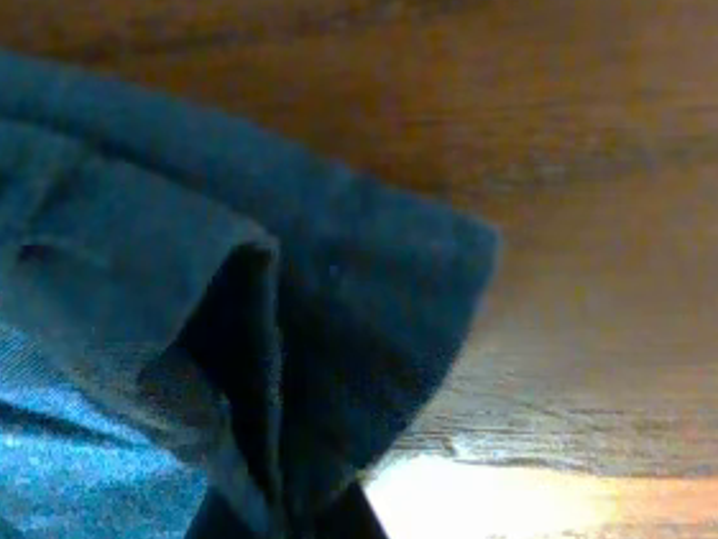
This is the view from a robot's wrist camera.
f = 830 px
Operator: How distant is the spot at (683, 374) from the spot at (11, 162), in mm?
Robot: Around 68 mm.
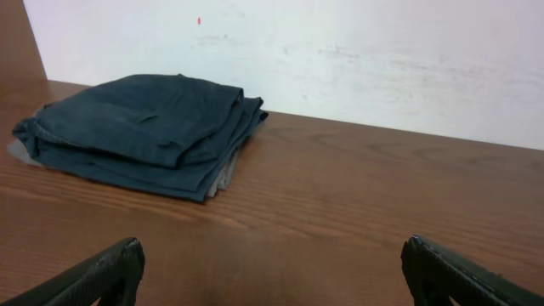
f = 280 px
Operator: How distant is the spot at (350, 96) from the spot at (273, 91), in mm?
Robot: Around 162 mm.
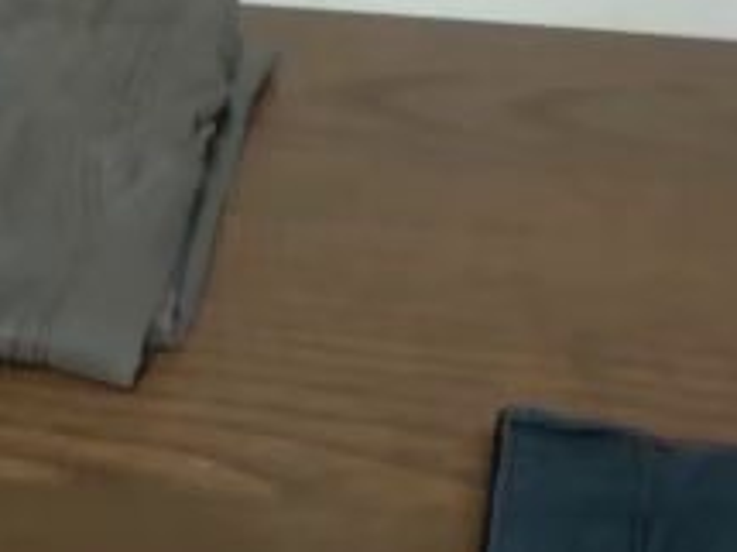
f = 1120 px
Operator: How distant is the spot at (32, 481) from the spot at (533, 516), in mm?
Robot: Around 142 mm.
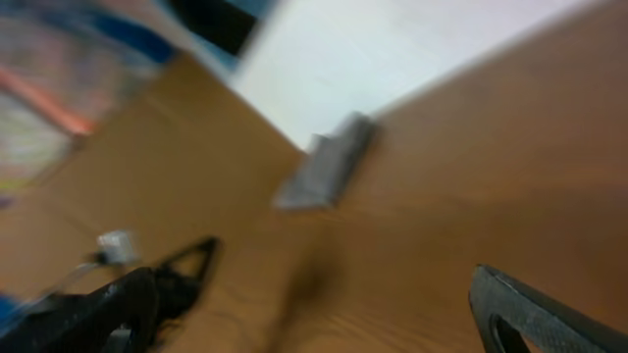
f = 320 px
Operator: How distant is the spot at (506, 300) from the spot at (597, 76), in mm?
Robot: Around 385 mm.
